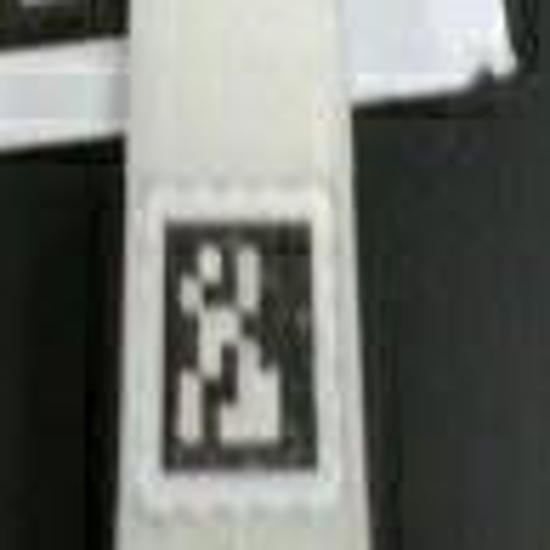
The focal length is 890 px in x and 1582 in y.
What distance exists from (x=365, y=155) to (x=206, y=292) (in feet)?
0.16

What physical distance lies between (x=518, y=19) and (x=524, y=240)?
0.081 feet

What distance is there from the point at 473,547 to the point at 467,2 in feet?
0.18

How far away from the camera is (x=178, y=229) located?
0.12m

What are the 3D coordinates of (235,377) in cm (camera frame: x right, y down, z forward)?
(-0.5, 0.7, 11.4)

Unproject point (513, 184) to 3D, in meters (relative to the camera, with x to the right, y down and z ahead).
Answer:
(0.041, -0.009, 0.156)

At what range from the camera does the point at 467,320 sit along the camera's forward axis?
14.9 centimetres

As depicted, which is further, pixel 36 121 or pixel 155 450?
pixel 36 121

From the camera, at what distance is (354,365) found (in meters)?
0.12

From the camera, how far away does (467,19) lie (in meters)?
0.16

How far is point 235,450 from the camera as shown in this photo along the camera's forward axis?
4.40 inches

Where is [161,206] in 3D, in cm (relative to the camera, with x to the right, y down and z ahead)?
(-1.5, -0.5, 11.8)

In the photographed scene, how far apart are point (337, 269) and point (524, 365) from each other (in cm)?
4.5

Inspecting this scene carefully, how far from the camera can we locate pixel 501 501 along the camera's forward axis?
143 mm

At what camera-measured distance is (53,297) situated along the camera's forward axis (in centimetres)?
14.6

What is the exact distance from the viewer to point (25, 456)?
0.458 ft

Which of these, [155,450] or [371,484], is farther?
[371,484]

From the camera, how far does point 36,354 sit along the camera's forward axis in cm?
14.3

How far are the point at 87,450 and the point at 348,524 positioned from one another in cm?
4.9
